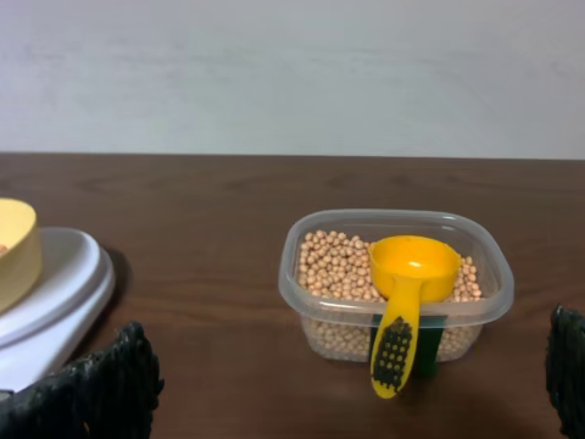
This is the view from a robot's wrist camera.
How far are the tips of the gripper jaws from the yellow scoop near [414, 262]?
approx. 216 mm

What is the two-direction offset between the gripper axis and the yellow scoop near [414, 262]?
right 56 mm; down 86 mm

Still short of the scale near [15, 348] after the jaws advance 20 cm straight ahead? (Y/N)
N

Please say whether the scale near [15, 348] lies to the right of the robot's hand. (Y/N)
N

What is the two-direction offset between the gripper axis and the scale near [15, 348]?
left 223 mm; down 122 mm

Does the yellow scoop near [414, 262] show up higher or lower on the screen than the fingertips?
higher

